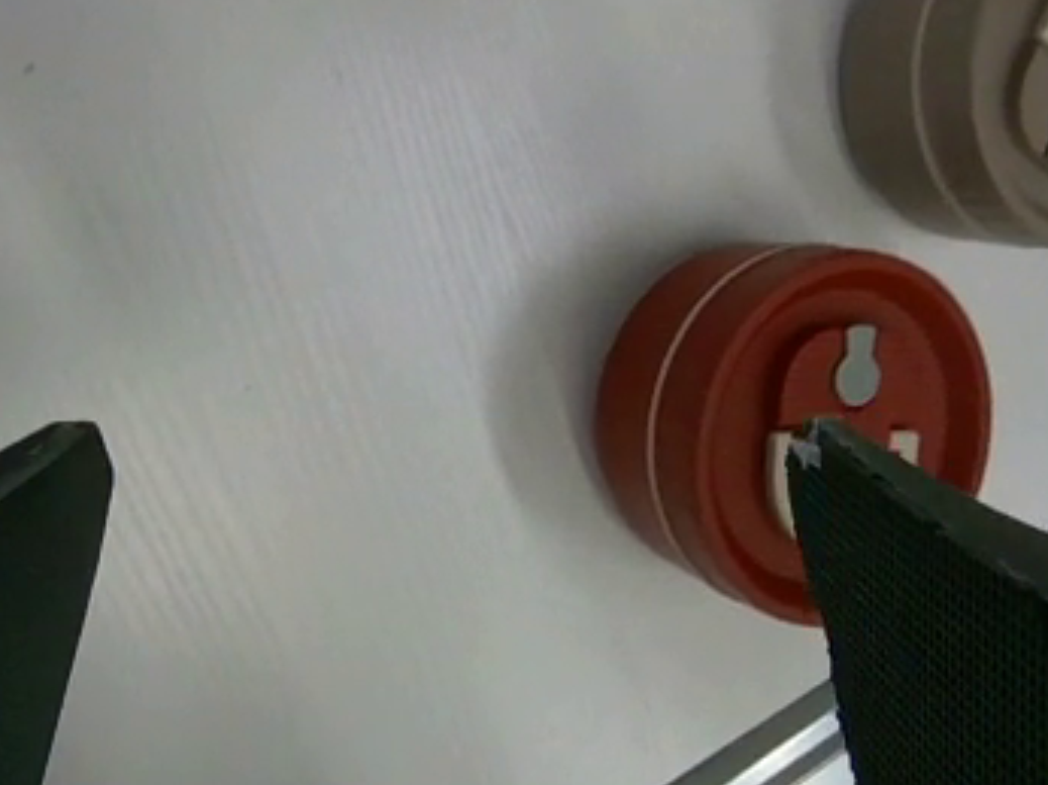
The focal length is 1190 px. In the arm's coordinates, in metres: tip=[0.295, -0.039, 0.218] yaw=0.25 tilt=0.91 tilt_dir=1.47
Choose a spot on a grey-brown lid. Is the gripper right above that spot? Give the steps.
Grey-brown lid: at (1031, 53)
Spot straight below the gripper: (168, 345)
Offset right in the image ≈ 0.263 m
Offset up in the image ≈ 0.087 m
Image right, in the arm's axes = (cos(yaw), sin(yaw)) = (cos(0.25), sin(0.25)) = (0.969, 0.247)
Image up, in the arm's axes = (-sin(yaw), cos(yaw)) = (-0.247, 0.969)
Move = offset right × image right + offset up × image up = 0.263 × (0.969, 0.247) + 0.087 × (-0.247, 0.969) = (0.233, 0.149) m
Goal = tip + move = (0.295, -0.039) + (0.233, 0.149) = (0.528, 0.110) m
Length of the move = √(0.233² + 0.149²) = 0.277 m
Lined up (within 0.02 m)? 0.277 ≥ 0.02, so no
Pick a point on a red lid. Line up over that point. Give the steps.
Red lid: at (749, 344)
Spot straight below the gripper: (168, 345)
Offset right in the image ≈ 0.156 m
Offset up in the image ≈ -0.002 m
Image right, in the arm's axes = (cos(yaw), sin(yaw)) = (cos(0.25), sin(0.25)) = (0.969, 0.247)
Image up, in the arm's axes = (-sin(yaw), cos(yaw)) = (-0.247, 0.969)
Move = offset right × image right + offset up × image up = 0.156 × (0.969, 0.247) + (-0.002) × (-0.247, 0.969) = (0.152, 0.037) m
Goal = tip + move = (0.295, -0.039) + (0.152, 0.037) = (0.447, -0.002) m
Length of the move = √(0.152² + 0.037²) = 0.156 m
Lined up to begin with (within 0.02 m)? 0.156 ≥ 0.02, so no
